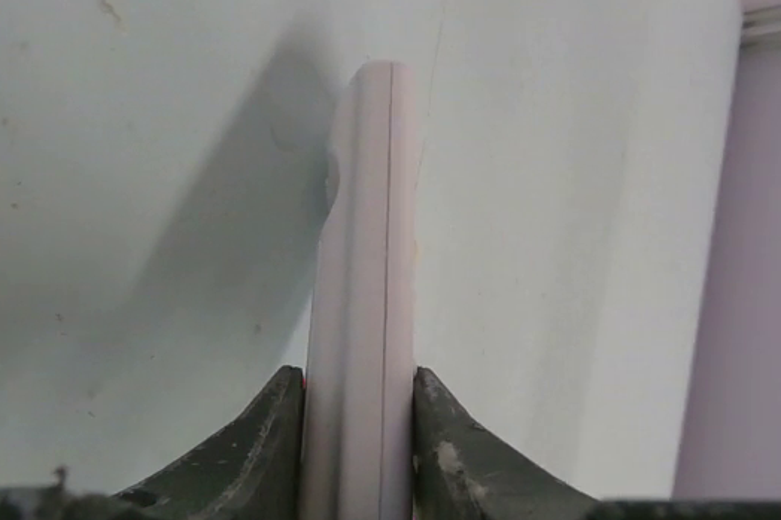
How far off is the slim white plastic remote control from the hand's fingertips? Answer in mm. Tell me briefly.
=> The slim white plastic remote control is located 25 mm from the end effector's fingertips.
